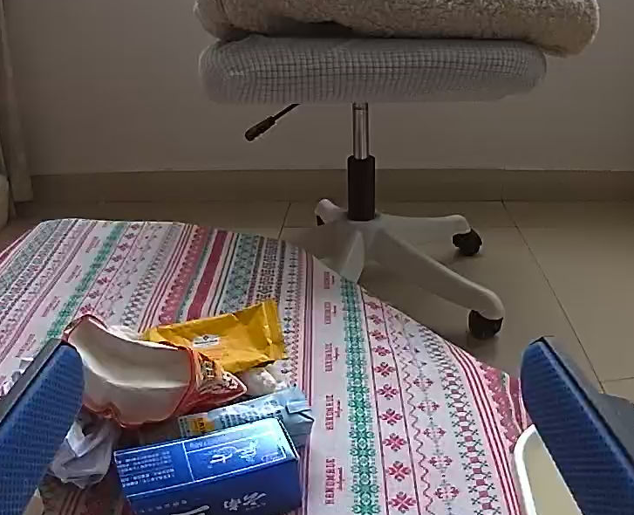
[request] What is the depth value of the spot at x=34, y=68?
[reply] I'd say 133 centimeters.
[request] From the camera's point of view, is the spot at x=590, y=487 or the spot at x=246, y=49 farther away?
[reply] The spot at x=246, y=49, by depth.
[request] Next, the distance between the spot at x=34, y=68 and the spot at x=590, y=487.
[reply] 163 centimeters or so.
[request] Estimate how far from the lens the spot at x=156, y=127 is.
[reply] The depth is 141 centimeters.
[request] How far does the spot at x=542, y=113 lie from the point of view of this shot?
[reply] About 134 centimeters from the camera.
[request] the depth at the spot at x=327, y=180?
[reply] Around 146 centimeters.
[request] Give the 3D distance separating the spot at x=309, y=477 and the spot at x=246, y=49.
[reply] About 49 centimeters.
